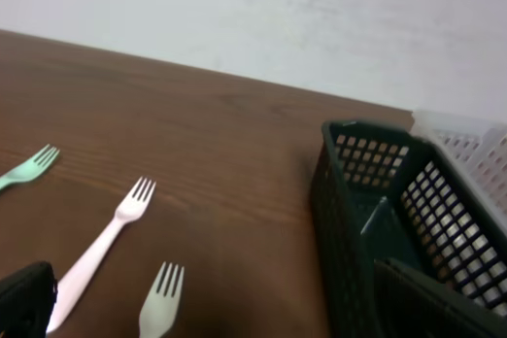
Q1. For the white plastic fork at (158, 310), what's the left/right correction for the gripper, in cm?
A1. left by 5 cm

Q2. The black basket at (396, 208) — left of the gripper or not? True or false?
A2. false

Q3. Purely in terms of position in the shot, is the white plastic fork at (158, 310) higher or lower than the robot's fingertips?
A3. lower

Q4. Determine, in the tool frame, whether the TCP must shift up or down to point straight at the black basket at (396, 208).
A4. down

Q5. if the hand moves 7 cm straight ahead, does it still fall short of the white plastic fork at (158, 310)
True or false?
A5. true

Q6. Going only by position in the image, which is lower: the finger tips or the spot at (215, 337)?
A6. the spot at (215, 337)

